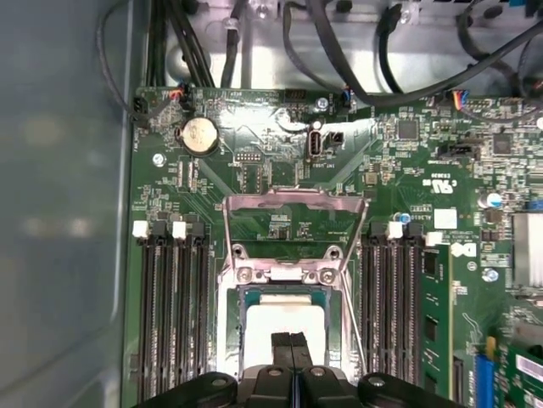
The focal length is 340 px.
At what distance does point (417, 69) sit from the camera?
0.216m

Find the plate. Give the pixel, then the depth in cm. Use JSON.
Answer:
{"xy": [293, 201], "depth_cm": 19.3}

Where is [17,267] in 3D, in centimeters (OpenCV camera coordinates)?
(-8.3, 2.0, 10.9)

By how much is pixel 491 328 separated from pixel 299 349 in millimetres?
133

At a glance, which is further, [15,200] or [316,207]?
[316,207]

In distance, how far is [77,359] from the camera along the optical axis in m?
0.147

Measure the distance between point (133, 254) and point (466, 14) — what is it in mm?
238

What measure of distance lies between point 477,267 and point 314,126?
0.416ft

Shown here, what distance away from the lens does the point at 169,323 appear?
0.609 feet

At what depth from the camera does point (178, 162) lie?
0.642ft

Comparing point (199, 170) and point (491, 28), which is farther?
point (491, 28)

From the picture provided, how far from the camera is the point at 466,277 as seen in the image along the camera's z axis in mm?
196

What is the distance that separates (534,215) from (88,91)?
245 millimetres

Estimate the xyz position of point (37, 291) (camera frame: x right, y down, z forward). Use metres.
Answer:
(-0.083, 0.030, 0.119)

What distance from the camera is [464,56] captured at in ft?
0.714

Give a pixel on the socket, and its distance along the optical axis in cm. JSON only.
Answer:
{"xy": [232, 339], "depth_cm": 18.9}

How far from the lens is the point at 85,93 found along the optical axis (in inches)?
5.87

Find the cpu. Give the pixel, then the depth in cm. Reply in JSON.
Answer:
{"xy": [284, 316], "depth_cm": 18.4}

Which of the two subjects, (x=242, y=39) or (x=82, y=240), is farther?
(x=242, y=39)

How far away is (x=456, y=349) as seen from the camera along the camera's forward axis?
0.635 ft
